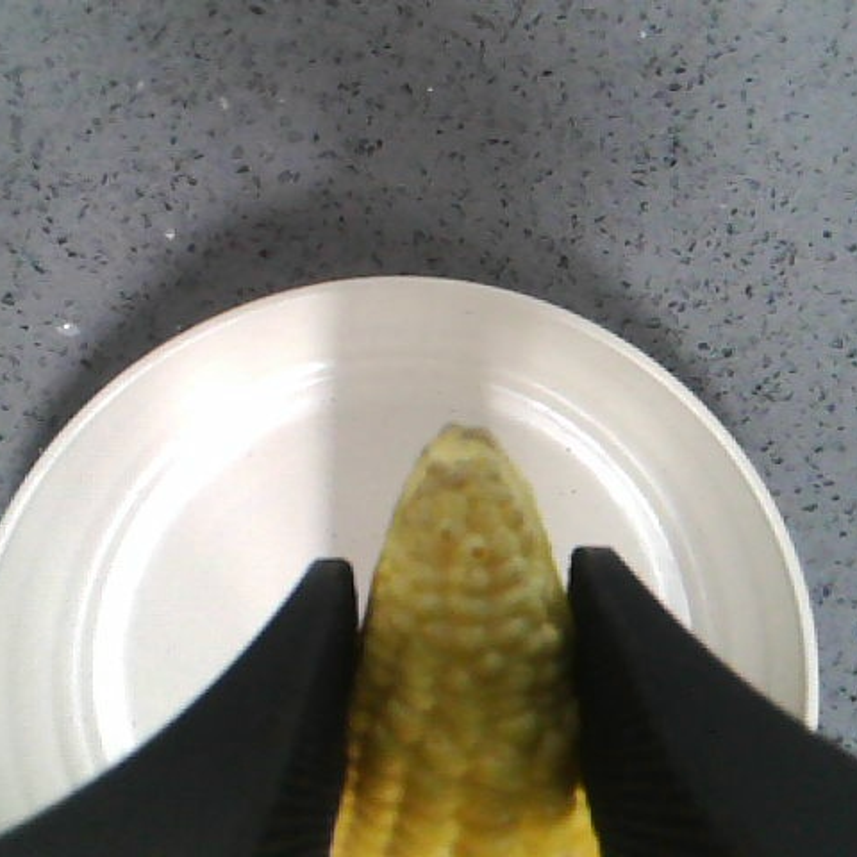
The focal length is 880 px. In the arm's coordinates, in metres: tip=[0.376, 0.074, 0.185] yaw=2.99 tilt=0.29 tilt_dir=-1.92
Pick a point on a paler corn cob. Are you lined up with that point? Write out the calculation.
Paler corn cob: at (465, 663)
Going straight down, the gripper lands at: (463, 604)
Offset right in the image: about -0.002 m
Offset up in the image: about 0.002 m
Image right, in the arm's axes = (cos(yaw), sin(yaw)) = (cos(2.99), sin(2.99)) = (-0.989, 0.151)
Image up, in the arm's axes = (-sin(yaw), cos(yaw)) = (-0.151, -0.989)
Move = offset right * image right + offset up * image up = -0.002 * (-0.989, 0.151) + 0.002 * (-0.151, -0.989) = (0.002, -0.002) m
Goal = tip + move = (0.376, 0.074) + (0.002, -0.002) = (0.378, 0.072) m
Distance to move = sqrt(0.002^2 + (-0.002)^2) = 0.003 m
Lined up (within 0.02 m)? 0.003 < 0.02, so yes
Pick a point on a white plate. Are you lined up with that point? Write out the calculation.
White plate: at (159, 518)
Going straight down, the gripper lands at: (463, 604)
Offset right in the image: about -0.066 m
Offset up in the image: about -0.013 m, after correcting for the viewing angle (in raw pixels, the point is above the landing spot)
Image right, in the arm's axes = (cos(yaw), sin(yaw)) = (cos(2.99), sin(2.99)) = (-0.989, 0.151)
Image up, in the arm's axes = (-sin(yaw), cos(yaw)) = (-0.151, -0.989)
Move = offset right * image right + offset up * image up = -0.066 * (-0.989, 0.151) + (-0.013) * (-0.151, -0.989) = (0.067, 0.003) m
Goal = tip + move = (0.376, 0.074) + (0.067, 0.003) = (0.443, 0.077) m
Distance to move = sqrt(0.067^2 + 0.003^2) = 0.067 m
Lined up (within 0.02 m)? 0.067 >= 0.02, so no
